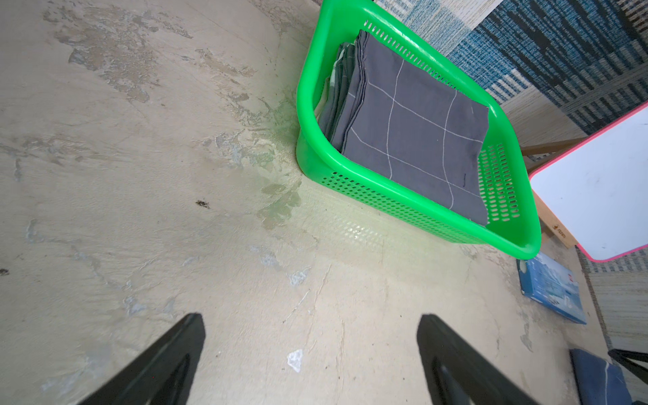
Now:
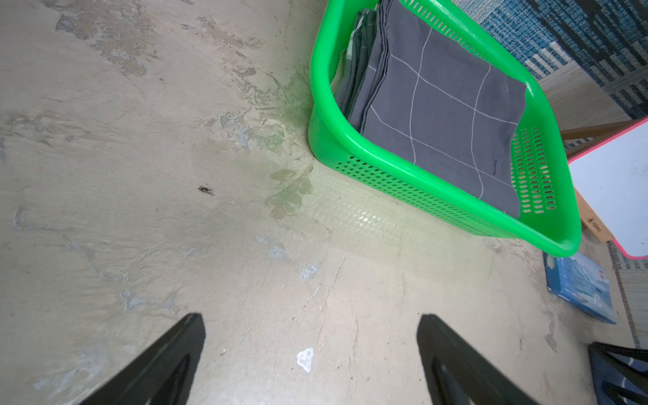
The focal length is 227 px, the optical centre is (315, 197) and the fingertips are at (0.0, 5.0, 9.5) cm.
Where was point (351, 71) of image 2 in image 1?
[334, 97]
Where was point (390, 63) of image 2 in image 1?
[368, 91]
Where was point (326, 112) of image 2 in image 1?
[310, 135]
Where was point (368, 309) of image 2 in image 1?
[353, 312]
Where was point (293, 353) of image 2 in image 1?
[284, 354]
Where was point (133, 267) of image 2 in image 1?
[136, 275]
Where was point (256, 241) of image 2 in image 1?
[249, 250]
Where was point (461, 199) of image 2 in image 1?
[432, 210]
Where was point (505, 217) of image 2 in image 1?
[473, 225]
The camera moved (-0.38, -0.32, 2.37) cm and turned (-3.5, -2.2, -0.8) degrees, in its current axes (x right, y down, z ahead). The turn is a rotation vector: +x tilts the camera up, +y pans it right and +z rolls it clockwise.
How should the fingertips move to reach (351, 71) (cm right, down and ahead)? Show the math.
In image 1: (334, 97)
Lens distortion: small
Corrected for the turn = (334, 97) rotated by (3.5, 2.2, 0.8) degrees = (345, 80)
Disparity in y = 80 - 71 = 9 px, too small to triangulate
Estimated depth ≈ 26.6 cm
Right of the camera ≈ 4.3 cm
Down from the camera ≈ -13.8 cm
Offset = (right, down, depth) - fingertips = (4.3, -13.8, 26.6) - (0.0, 5.0, 9.5) = (4.3, -18.8, 17.1) cm
Between the fingers? no
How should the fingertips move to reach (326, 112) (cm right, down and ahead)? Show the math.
In image 1: (310, 135)
Lens distortion: small
Corrected for the turn = (310, 135) rotated by (3.5, 2.2, 0.8) degrees = (320, 120)
Disparity in y = 120 - 112 = 8 px, too small to triangulate
Estimated depth ≈ 16.5 cm
Right of the camera ≈ 0.9 cm
Down from the camera ≈ -5.7 cm
Offset = (right, down, depth) - fingertips = (0.9, -5.7, 16.5) - (0.0, 5.0, 9.5) = (0.9, -10.7, 7.0) cm
Between the fingers? no
